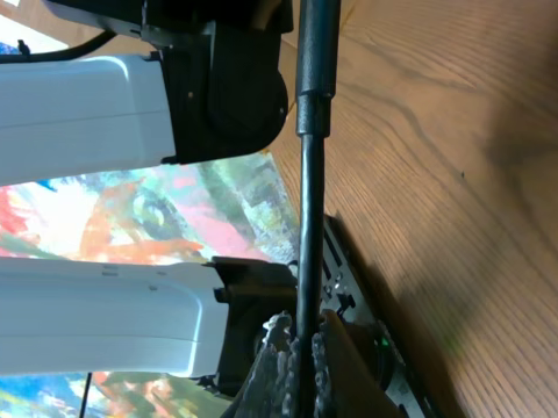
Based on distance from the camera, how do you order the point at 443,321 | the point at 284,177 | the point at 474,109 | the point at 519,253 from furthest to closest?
1. the point at 284,177
2. the point at 474,109
3. the point at 443,321
4. the point at 519,253

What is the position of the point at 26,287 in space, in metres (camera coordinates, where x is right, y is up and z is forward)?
(-0.123, -0.038, 0.188)

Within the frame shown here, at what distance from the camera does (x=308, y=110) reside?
0.09 metres

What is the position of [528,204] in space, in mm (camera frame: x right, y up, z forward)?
(178, 3, 259)

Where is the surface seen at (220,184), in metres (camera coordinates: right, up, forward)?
(-0.130, 0.056, 0.846)

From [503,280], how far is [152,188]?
71.2 centimetres

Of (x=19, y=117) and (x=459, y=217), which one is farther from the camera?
(x=459, y=217)

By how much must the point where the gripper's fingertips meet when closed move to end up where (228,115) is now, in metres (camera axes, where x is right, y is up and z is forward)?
(-0.030, 0.082, 0.097)

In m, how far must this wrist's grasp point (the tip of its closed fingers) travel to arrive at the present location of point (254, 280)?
0.16

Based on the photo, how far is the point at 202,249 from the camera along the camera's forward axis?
2.962 ft

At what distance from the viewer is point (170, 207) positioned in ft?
2.77

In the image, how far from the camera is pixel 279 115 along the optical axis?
0.20 meters

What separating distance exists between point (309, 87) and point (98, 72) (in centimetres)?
13.1

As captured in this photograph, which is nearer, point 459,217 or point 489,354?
point 489,354

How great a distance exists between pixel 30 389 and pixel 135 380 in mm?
257

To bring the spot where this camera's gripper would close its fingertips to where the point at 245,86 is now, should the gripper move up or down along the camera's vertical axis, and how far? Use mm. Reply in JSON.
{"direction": "up", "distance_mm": 96}

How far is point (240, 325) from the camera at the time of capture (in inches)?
9.02

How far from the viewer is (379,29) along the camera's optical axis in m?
0.56

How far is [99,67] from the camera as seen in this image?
17.4 cm

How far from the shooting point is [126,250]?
34.17 inches

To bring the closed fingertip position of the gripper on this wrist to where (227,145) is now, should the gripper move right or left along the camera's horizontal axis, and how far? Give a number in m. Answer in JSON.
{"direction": "left", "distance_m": 0.031}

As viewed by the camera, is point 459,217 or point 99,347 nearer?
point 99,347

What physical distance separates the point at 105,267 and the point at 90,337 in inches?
1.57

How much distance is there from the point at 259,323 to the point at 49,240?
76.2 cm

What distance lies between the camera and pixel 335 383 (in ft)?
0.20

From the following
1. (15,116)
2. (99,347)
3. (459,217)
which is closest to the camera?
(15,116)

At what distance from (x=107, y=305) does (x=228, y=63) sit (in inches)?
5.48
